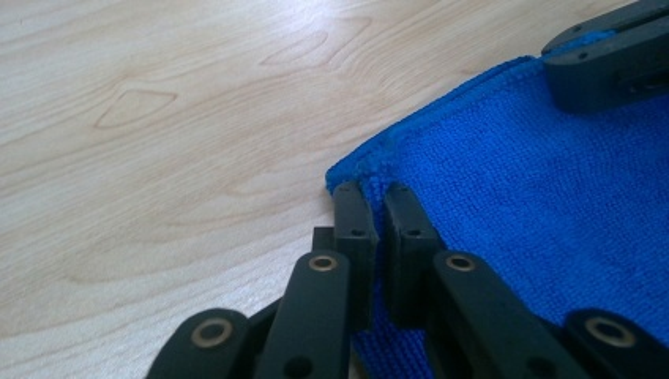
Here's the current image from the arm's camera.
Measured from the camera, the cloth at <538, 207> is eleven centimetres away.
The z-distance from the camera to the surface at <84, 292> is ten centimetres.
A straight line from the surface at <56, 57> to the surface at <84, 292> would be ten centimetres long.
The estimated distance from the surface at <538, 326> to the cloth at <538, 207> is seven centimetres.
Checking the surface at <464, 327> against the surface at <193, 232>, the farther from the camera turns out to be the surface at <193, 232>.
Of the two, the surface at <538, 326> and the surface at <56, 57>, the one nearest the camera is the surface at <538, 326>.
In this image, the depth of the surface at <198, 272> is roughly eleven centimetres.
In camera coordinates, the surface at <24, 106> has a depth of thirteen centimetres.
